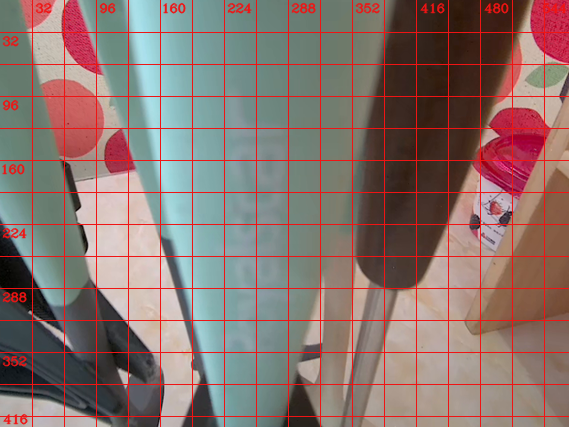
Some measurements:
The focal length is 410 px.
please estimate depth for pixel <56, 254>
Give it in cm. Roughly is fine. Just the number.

9

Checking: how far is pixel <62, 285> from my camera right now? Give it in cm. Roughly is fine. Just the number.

10

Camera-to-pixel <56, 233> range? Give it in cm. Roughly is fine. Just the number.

9

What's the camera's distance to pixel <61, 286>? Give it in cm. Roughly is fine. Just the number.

10

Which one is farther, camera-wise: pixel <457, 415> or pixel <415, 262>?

pixel <457, 415>

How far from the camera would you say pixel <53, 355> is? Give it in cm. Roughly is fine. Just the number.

12

